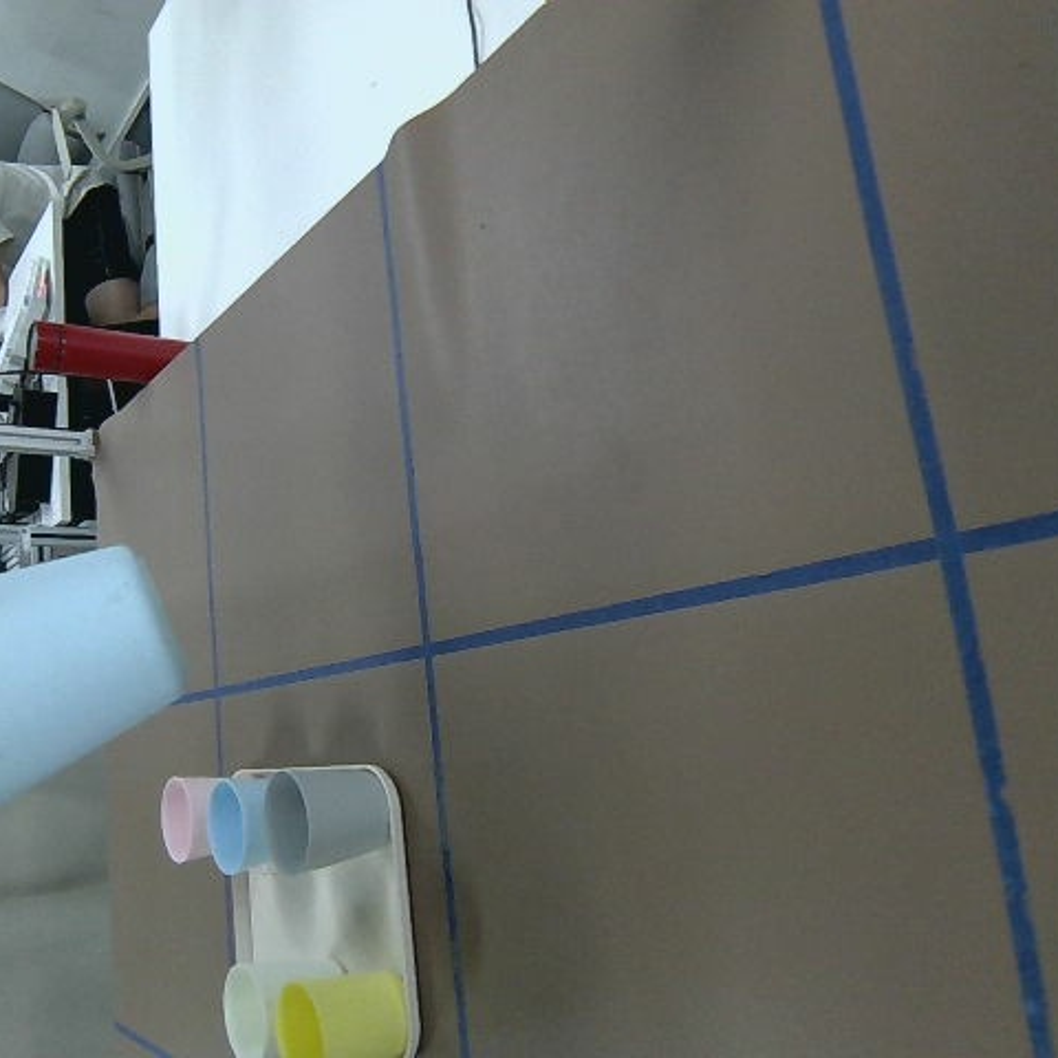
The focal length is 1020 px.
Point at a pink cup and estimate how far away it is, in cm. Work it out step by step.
Pixel: (186, 794)
Edge pixels: (181, 863), (192, 775)
Size in pixels = √((192 - 181)² + (863 - 775)²) = 89 px
Physical size ≈ 7.7 cm
Depth = focal length · physical size / size in pixels = 1020 · 7.7 / 89 = 88.2 cm
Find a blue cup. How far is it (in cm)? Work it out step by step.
Pixel: (239, 799)
Edge pixels: (239, 779), (239, 871)
Size in pixels = 871 - 779 = 92 px
Physical size ≈ 7.2 cm
Depth = focal length · physical size / size in pixels = 1020 · 7.2 / 92 = 79.8 cm
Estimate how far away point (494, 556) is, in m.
0.69
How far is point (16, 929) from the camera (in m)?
1.78
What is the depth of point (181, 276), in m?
1.49
